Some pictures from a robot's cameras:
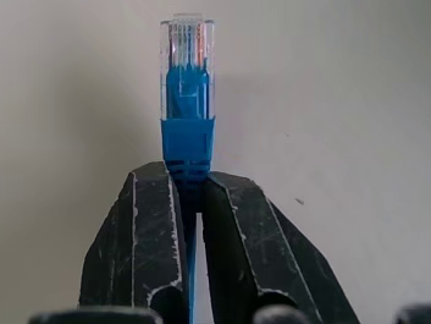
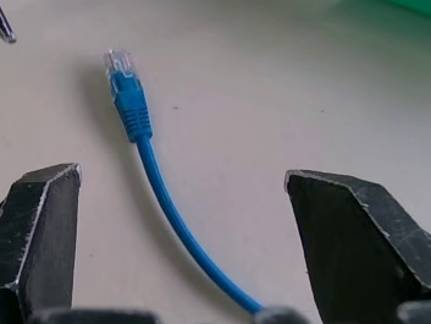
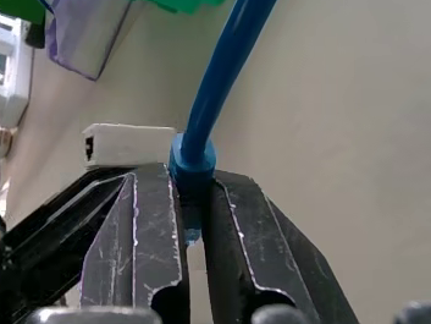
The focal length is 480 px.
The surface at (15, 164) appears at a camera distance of 0.60 m.
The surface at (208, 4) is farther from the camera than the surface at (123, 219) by 0.19 m.
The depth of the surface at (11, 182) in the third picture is 0.60 m.
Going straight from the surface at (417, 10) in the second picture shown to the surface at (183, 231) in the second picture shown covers 0.16 m.
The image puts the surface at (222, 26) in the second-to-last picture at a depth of 0.22 m.
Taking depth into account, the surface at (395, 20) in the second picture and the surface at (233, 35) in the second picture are 0.08 m apart.
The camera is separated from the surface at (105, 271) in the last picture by 0.07 m.
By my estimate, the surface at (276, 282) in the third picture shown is 0.07 m from the camera.
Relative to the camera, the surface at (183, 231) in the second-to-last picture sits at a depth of 0.18 m.
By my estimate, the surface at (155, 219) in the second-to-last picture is 0.18 m from the camera.
